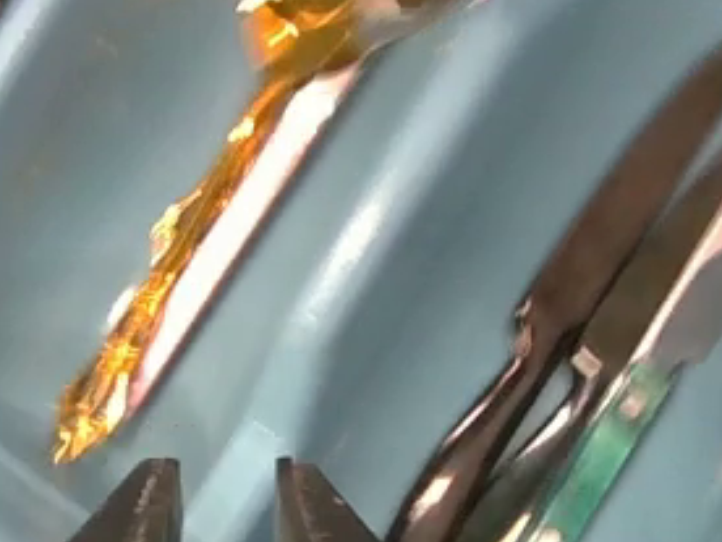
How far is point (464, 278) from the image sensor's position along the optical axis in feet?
1.041

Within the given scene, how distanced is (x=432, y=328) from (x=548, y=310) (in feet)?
0.111

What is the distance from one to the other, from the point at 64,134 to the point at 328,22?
9.3 centimetres

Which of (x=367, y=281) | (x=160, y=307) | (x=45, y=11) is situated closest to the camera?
(x=367, y=281)

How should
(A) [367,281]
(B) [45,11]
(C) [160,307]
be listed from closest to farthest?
1. (A) [367,281]
2. (B) [45,11]
3. (C) [160,307]

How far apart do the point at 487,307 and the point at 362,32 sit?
0.092 metres

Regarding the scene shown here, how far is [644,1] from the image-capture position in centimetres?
32.5

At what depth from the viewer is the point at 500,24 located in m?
0.286

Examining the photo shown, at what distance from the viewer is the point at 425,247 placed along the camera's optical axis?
30.0cm

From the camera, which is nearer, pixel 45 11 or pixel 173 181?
pixel 45 11

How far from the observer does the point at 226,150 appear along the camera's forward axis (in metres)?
0.335

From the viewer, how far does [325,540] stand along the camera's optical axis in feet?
0.349

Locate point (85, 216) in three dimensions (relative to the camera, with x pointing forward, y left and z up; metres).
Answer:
(0.343, 0.094, 0.019)

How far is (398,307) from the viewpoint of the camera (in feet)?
1.000

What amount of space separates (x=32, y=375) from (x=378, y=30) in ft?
0.517

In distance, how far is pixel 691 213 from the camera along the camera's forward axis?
1.016 feet

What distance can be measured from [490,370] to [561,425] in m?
0.026

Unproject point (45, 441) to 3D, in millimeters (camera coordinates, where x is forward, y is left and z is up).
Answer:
(326, 103, -56)

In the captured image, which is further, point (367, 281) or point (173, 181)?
point (173, 181)

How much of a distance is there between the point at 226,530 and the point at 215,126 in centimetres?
13.6

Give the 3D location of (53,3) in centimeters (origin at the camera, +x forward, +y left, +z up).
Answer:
(30.6, 9.3, 8.0)

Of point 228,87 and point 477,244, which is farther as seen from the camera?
point 228,87

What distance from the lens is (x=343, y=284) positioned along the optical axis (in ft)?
0.885
